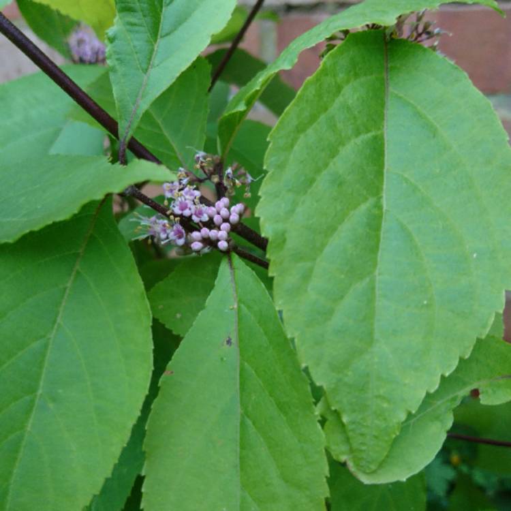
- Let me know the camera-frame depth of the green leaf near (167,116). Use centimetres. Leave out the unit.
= 26.5
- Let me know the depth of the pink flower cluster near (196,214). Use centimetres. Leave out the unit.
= 23.6
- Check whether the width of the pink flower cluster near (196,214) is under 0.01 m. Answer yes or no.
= No.
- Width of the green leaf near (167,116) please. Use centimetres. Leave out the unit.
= 3.8
